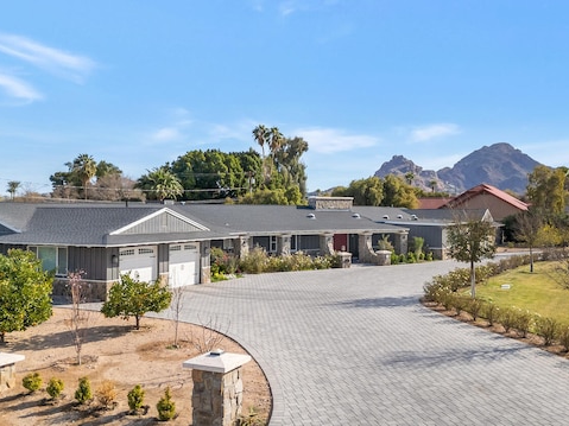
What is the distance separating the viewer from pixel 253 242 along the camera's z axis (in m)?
33.7

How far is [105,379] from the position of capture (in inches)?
456

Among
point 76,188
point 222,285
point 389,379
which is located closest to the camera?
point 389,379

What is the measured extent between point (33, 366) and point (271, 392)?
662 cm

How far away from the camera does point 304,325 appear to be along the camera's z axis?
16.8m

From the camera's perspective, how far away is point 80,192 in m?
68.6

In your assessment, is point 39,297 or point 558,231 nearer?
point 39,297

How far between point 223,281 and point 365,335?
43.6ft

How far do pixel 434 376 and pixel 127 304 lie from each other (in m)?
9.66

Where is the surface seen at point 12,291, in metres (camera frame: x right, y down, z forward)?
(-7.94, 2.29, 14.10)

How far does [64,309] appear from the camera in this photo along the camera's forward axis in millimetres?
19987

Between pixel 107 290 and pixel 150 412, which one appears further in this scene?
pixel 107 290

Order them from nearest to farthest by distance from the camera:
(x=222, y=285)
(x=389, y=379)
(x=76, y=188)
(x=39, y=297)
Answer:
1. (x=389, y=379)
2. (x=39, y=297)
3. (x=222, y=285)
4. (x=76, y=188)

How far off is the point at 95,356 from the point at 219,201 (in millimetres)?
55322

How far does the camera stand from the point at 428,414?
9181 mm

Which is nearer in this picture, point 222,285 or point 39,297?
point 39,297

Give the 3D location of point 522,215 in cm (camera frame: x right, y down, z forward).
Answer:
(2738, 28, 5375)

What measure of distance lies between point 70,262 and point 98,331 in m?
7.39

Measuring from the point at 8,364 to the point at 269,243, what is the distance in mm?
24177

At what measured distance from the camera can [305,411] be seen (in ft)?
31.0

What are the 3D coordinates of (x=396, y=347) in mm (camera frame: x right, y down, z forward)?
(3315, 3980, 13949)

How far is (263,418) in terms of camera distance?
9142 millimetres

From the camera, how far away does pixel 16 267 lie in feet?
49.1
